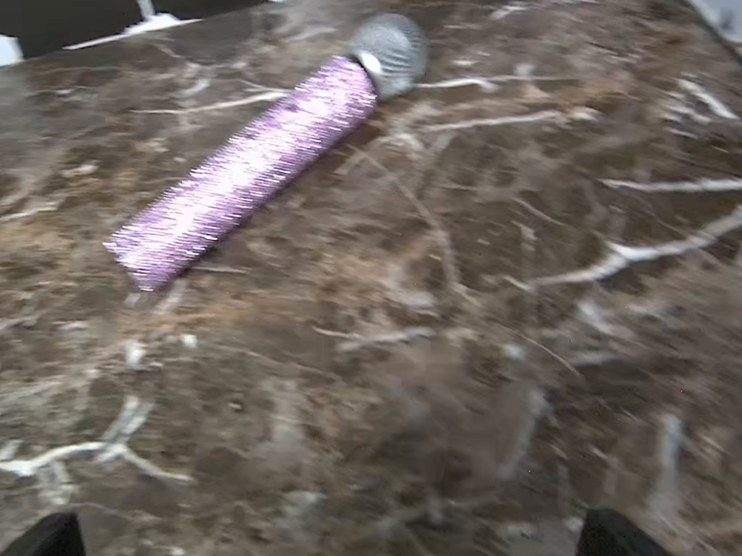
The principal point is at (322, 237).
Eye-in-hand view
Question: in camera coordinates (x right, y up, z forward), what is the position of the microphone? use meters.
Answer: (0.007, 0.087, 0.312)

